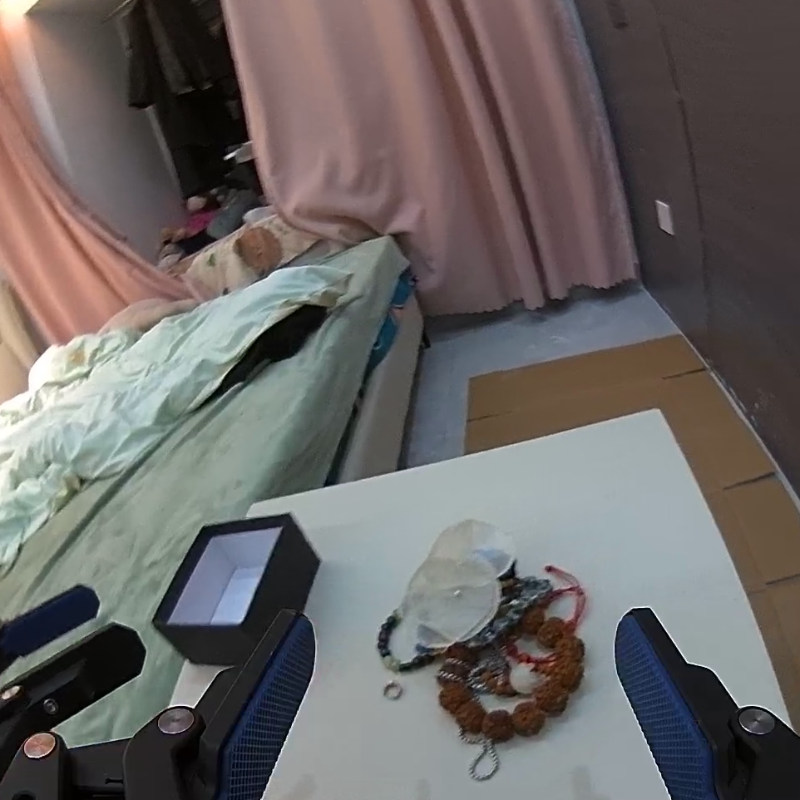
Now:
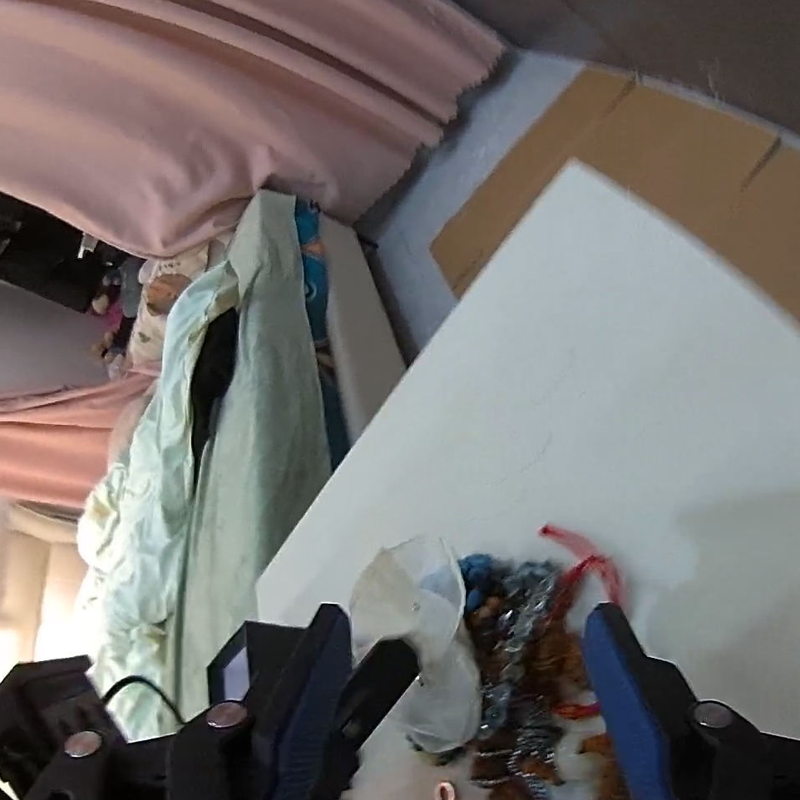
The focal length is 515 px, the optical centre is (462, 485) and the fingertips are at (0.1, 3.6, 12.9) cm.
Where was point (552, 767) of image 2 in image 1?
[500, 682]
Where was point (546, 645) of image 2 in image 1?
[531, 616]
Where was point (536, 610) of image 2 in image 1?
[537, 594]
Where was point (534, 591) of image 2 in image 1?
[531, 589]
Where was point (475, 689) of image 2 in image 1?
[492, 611]
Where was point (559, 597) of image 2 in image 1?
[546, 598]
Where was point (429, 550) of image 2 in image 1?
[497, 536]
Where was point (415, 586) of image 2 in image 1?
[472, 551]
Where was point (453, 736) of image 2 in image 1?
[454, 635]
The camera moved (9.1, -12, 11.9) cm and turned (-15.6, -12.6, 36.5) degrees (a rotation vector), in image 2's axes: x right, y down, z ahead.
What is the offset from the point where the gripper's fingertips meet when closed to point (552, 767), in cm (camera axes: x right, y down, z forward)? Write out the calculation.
Match in image 1: (500, 682)
Lens distortion: too large to triangulate
Depth ~ 17.1 cm
Right of the camera ~ 3.4 cm
Down from the camera ~ 10.6 cm
Offset = (right, down, depth) - fingertips = (3.4, 10.6, 17.1) - (0.1, 3.6, 12.9) = (3.3, 7.0, 4.2) cm
Would closing now pinch that exact spot? no
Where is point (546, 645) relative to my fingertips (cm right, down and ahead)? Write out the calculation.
Match in image 1: (531, 616)
Lens distortion: small
Corrected for the turn = (531, 616) rotated by (15.6, 12.6, -36.5) degrees = (667, 380)
Shift in y = 380 - 645 = -265 px
Pixels from centre = 380 - 485 = -105 px
Depth = (focal length * move down - pixels from centre * move ahead) / shift = (515 * (-12) - (-105) * 11.9) / (-265) = (-6180 - (-1249.5)) / (-265) = -4930.5 / (-265) = 18.6 cm
Right of the camera ~ 3.2 cm
Down from the camera ~ 6.0 cm
Offset = (right, down, depth) - fingertips = (3.2, 6.0, 18.6) - (0.1, 3.6, 12.9) = (3.1, 2.4, 5.7) cm
Would closing now pinch that exact spot? no
